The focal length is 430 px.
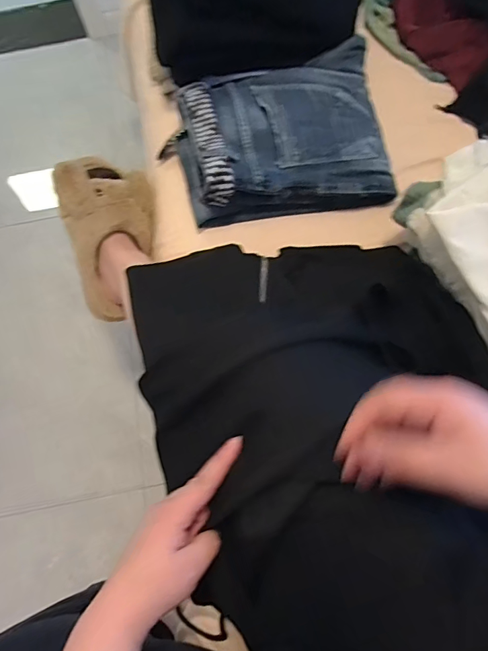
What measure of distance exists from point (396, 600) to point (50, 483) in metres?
0.907

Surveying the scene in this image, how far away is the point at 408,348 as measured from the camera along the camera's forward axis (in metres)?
0.452

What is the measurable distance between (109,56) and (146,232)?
1.147m

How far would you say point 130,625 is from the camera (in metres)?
0.316

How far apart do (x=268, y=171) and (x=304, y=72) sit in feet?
0.788

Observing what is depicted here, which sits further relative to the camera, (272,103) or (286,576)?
(272,103)

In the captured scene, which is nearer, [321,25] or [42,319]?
[321,25]

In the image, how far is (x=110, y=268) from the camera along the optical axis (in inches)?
27.42

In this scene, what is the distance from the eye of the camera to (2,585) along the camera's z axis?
0.918 m

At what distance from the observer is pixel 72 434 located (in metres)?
1.051

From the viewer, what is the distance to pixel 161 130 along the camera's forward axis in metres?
0.794

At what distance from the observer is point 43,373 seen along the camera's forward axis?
3.661 ft

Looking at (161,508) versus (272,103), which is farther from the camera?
(272,103)

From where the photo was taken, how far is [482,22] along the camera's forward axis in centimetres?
69.7

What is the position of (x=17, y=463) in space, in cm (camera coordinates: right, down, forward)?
(-55.1, 33.5, 104.8)

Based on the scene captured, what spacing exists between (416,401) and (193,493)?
0.194 meters

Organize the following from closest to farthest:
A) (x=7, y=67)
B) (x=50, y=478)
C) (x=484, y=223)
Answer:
(x=484, y=223) → (x=50, y=478) → (x=7, y=67)

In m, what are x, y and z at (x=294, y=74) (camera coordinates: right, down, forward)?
(0.084, -0.423, 0.725)

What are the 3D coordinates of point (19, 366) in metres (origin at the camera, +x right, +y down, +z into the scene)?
(-0.591, 0.109, 1.130)

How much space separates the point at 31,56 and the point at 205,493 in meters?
1.780

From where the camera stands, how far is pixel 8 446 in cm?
107.1

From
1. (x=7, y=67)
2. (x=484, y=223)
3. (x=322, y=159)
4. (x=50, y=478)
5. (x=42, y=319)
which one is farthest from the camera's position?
(x=7, y=67)

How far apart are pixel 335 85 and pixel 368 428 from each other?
610mm
